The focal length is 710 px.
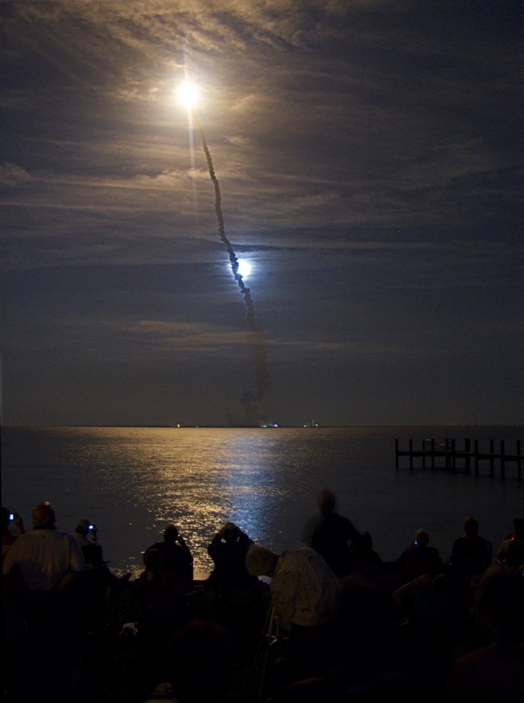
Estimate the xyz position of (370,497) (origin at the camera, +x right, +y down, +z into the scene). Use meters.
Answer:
(9.74, 13.07, 63.59)

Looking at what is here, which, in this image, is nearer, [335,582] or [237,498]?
[335,582]

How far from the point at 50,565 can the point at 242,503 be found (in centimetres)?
5297

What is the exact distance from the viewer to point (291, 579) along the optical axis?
15.5 feet

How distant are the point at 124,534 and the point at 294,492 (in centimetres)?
2871

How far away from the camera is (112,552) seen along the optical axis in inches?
1297

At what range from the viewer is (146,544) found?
35562 millimetres

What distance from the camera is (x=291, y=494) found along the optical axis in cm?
6500

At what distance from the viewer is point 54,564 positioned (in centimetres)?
582

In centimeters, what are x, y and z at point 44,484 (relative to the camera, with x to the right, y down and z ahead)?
(-2425, 1477, 7900)

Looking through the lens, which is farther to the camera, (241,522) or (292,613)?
(241,522)

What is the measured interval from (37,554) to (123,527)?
39534 millimetres

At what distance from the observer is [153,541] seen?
36.5 m

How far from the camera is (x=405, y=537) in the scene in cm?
3922

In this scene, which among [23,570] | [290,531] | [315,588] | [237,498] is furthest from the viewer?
[237,498]

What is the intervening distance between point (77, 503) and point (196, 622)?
59929 millimetres

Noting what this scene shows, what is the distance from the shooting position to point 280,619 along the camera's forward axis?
16.1ft

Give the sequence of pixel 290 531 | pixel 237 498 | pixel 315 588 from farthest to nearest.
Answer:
pixel 237 498
pixel 290 531
pixel 315 588

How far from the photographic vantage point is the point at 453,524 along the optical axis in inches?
1811

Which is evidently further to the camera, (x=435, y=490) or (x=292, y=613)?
(x=435, y=490)

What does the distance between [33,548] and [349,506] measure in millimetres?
53388

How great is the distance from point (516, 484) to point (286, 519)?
38.1m

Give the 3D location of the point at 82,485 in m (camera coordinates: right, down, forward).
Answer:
(-19.23, 14.41, 76.06)
